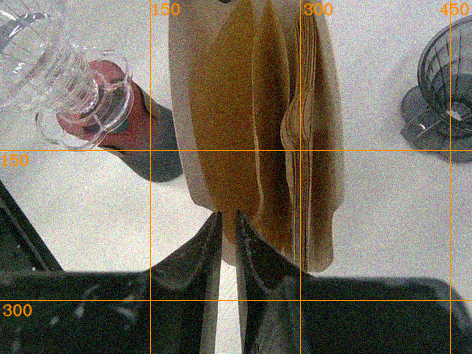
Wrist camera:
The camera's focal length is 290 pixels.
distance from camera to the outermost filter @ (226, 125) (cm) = 14.0
